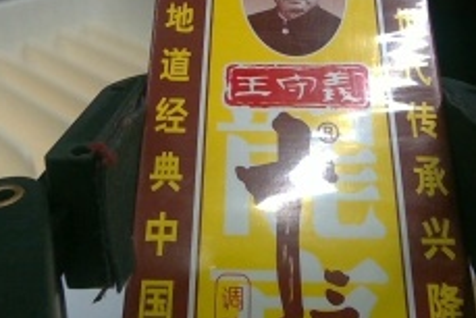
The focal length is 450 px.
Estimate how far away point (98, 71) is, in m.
0.32
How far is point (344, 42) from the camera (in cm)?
8.5
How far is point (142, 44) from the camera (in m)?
0.35
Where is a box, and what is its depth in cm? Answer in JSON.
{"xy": [300, 248], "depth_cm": 7.0}
